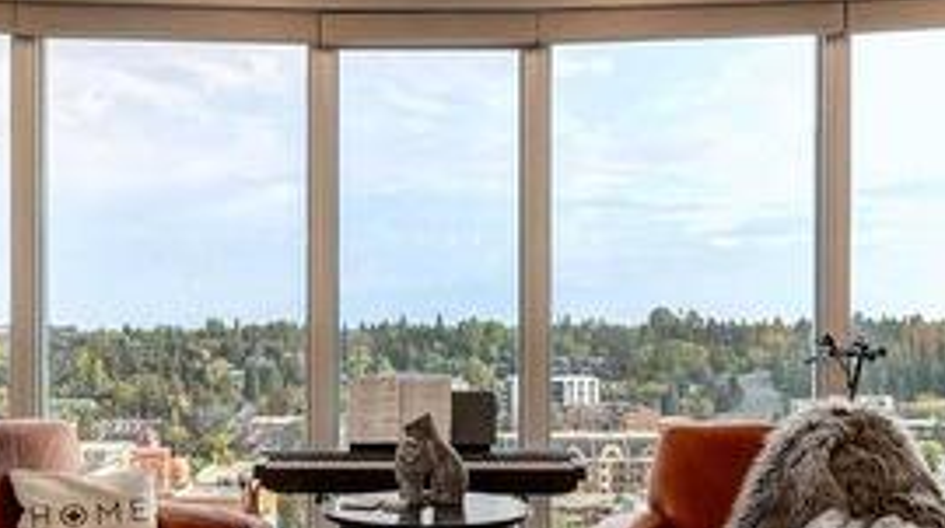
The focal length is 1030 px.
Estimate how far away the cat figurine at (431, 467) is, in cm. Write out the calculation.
Opposite edges: (427, 412), (427, 507)
Physical size ≈ 26.6 cm
Size in the image = 507 - 412 = 95 px
Depth = focal length * physical size / size in the image = 1030 * 26.6 / 95 = 288.4 cm
